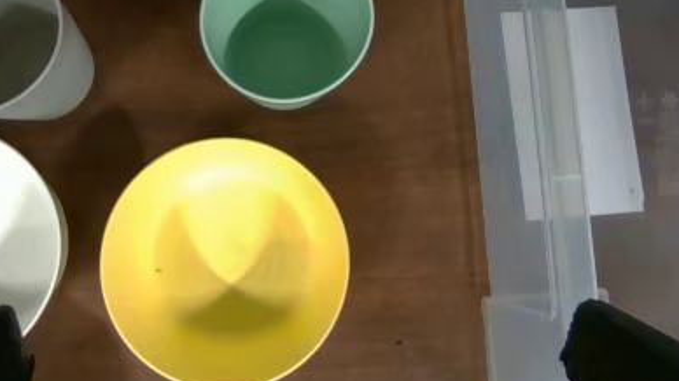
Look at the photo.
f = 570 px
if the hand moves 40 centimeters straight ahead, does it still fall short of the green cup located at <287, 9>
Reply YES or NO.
NO
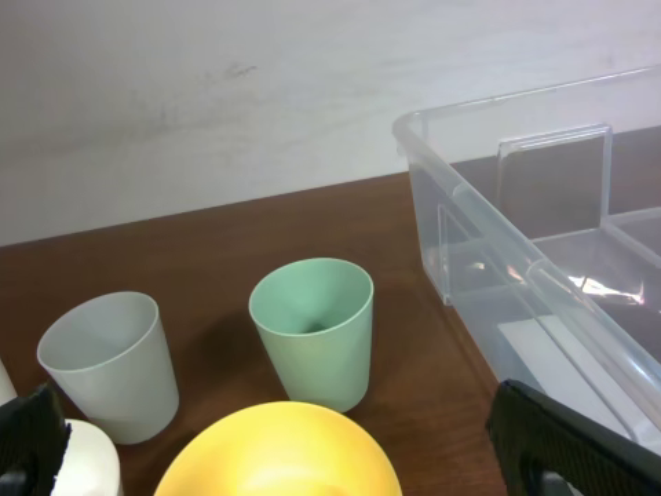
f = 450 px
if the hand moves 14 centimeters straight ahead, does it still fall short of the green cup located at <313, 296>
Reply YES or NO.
YES
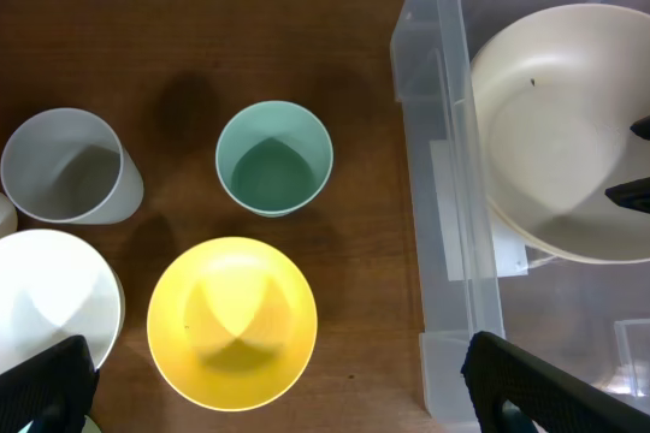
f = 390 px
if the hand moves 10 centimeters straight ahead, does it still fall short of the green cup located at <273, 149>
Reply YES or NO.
YES
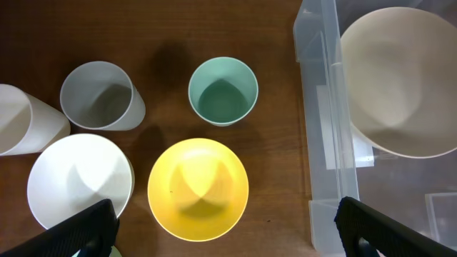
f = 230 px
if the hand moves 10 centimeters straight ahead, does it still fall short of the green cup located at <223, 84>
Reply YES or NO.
YES
